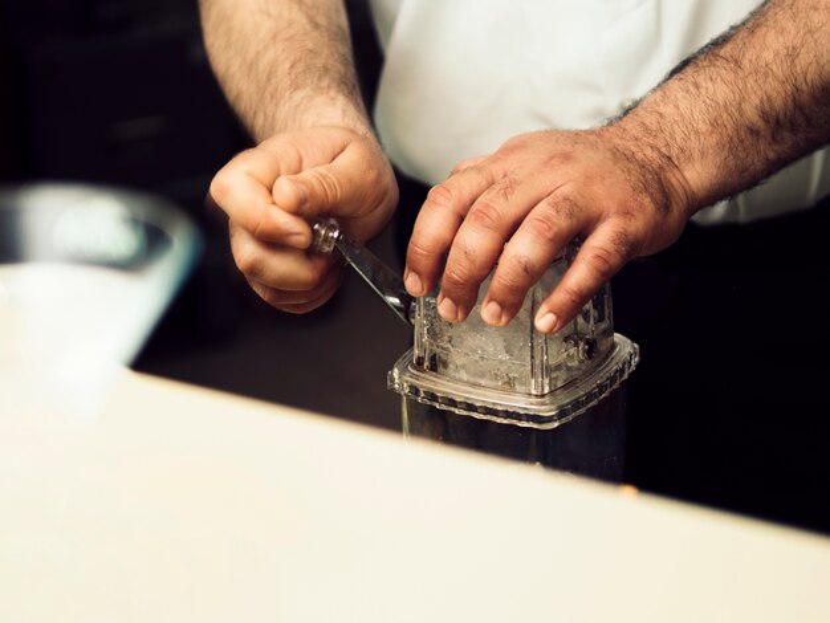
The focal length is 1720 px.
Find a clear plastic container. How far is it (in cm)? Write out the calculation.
Position in the image: (521, 382)
Edge pixels: (391, 371), (622, 393)
Apparent size = √((622 − 391)² + (393 − 371)²) = 232 px
Actual size ≈ 13.5 cm
Depth = focal length × actual size ÷ apparent size = 1720 × 13.5 ÷ 232 = 100.1 cm
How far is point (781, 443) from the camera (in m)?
1.300
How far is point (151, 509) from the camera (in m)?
0.995
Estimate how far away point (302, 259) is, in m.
1.109
